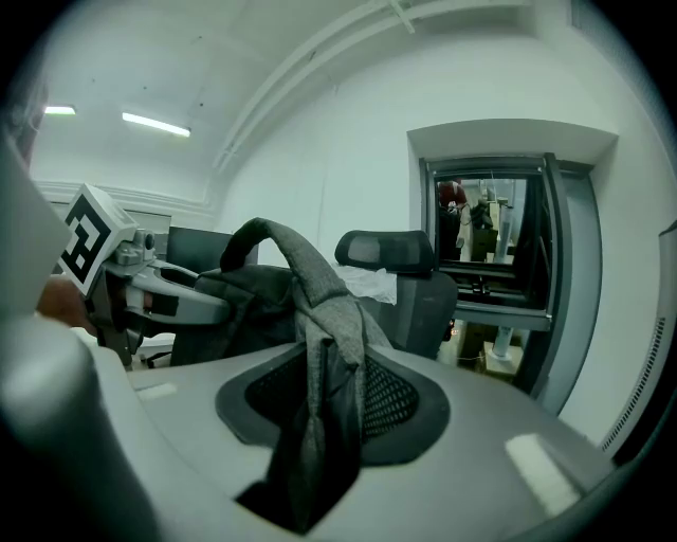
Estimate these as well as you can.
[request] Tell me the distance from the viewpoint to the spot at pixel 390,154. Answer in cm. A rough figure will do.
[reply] 67
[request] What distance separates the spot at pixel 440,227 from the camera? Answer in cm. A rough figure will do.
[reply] 83
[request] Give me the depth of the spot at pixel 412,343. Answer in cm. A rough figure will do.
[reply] 47
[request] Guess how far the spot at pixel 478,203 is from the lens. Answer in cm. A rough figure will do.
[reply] 168
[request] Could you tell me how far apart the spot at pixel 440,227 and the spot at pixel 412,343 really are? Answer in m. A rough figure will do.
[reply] 0.70
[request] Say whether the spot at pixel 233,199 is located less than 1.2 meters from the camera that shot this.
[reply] no
